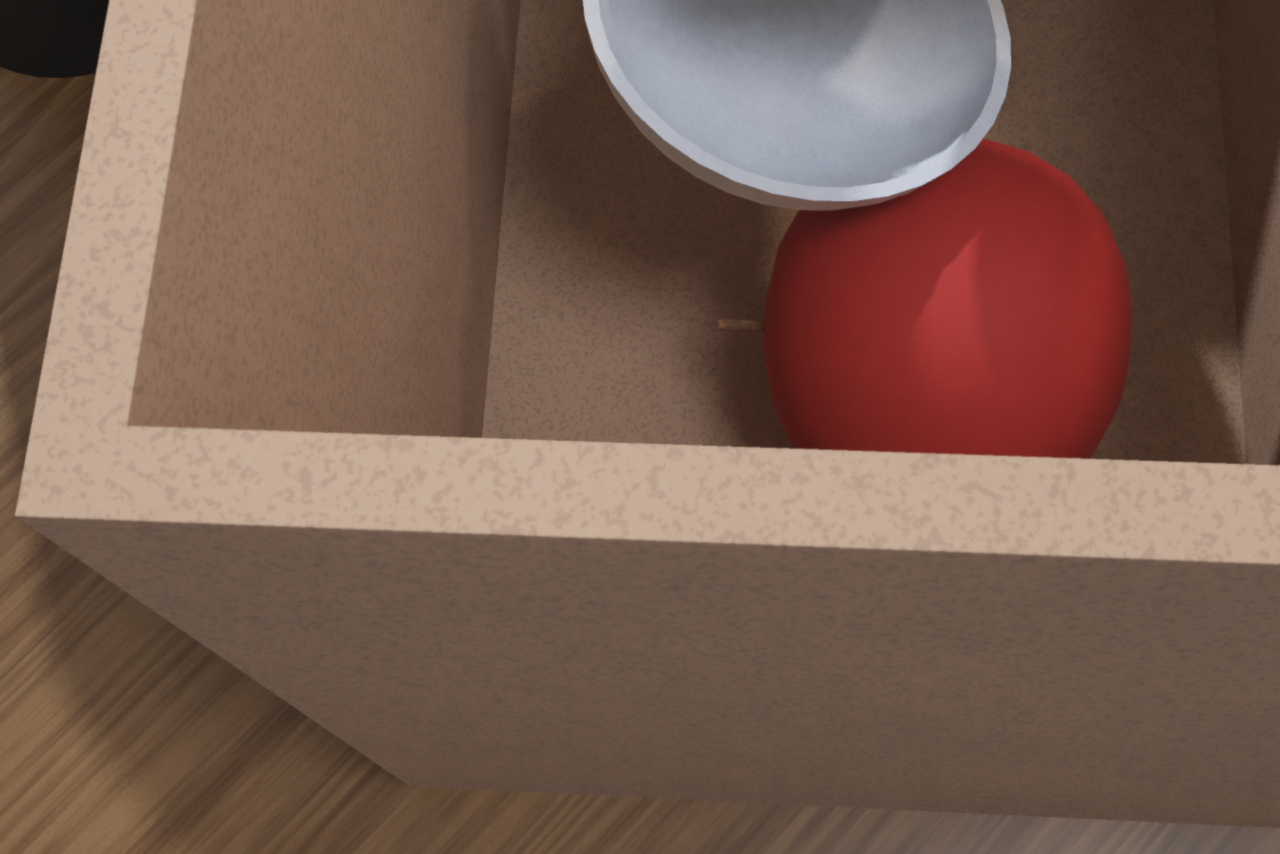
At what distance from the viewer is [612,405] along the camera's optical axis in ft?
1.306

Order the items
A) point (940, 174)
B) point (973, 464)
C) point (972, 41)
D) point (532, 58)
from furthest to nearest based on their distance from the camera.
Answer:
1. point (532, 58)
2. point (972, 41)
3. point (940, 174)
4. point (973, 464)

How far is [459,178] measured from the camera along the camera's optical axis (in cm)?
35.5

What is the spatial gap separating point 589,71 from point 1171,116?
148 mm

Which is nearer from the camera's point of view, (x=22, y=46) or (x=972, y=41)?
(x=972, y=41)

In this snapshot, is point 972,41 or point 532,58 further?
point 532,58

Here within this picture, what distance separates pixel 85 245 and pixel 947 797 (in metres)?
0.227

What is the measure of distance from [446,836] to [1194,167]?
9.58 inches

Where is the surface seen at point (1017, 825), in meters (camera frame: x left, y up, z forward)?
(-0.083, -0.088, 0.364)

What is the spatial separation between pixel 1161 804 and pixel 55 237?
298 millimetres

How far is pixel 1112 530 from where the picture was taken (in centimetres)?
16.0

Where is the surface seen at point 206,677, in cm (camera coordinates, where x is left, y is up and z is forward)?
(10.1, -5.8, 38.4)

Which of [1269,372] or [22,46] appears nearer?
[1269,372]

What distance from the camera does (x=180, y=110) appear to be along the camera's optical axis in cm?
18.1

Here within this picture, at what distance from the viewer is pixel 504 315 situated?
407 millimetres

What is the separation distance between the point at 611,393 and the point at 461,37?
94 mm

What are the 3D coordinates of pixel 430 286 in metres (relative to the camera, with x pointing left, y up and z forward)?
(0.041, 0.028, 0.326)

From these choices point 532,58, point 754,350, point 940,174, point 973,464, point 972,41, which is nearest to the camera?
point 973,464

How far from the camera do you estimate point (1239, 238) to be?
0.397 meters

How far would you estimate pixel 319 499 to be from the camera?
6.49 inches

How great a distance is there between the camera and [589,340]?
0.404 metres

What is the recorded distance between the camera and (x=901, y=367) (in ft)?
1.045

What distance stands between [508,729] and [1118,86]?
24.2cm
